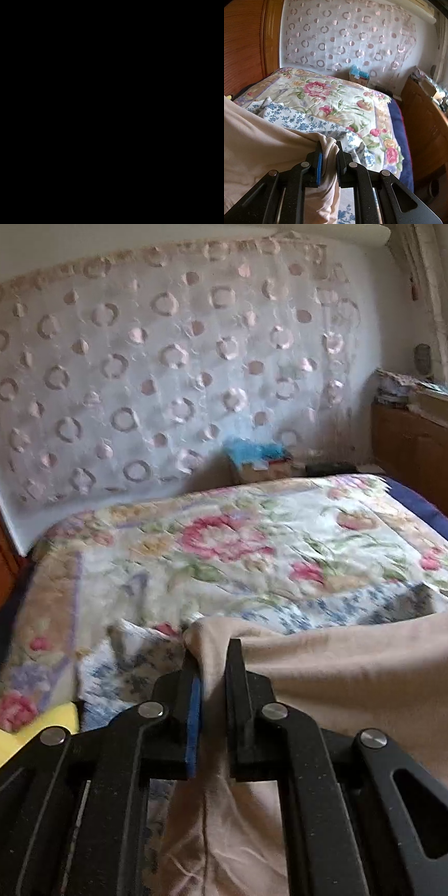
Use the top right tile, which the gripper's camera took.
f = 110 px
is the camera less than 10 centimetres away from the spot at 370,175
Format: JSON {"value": true}
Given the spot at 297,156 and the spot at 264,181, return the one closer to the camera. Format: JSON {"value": "spot at 264,181"}
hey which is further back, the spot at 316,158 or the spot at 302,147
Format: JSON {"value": "spot at 302,147"}
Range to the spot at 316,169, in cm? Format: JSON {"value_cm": 7.0}
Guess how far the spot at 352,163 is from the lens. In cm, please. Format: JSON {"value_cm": 7.7}
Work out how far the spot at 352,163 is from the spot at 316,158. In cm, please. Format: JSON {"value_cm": 3.0}
